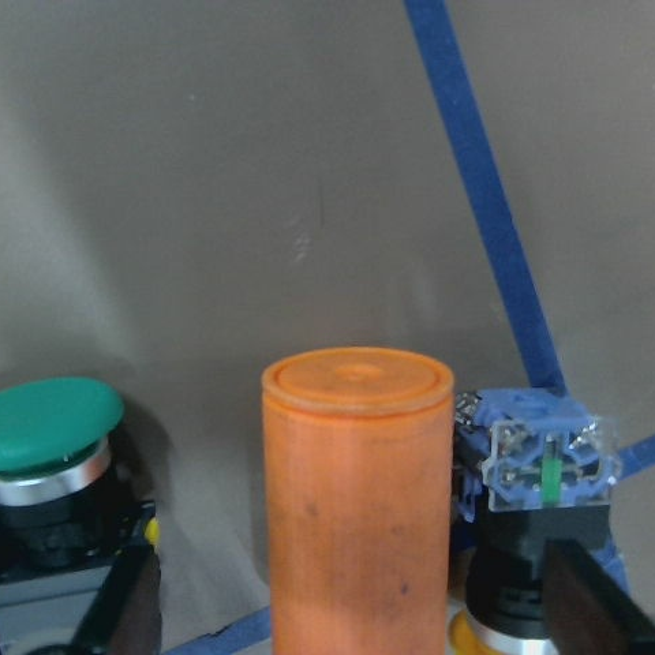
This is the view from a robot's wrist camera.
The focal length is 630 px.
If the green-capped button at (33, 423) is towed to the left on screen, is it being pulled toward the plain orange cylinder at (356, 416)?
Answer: no
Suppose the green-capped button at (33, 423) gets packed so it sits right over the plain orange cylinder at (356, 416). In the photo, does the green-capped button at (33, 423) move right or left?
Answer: right
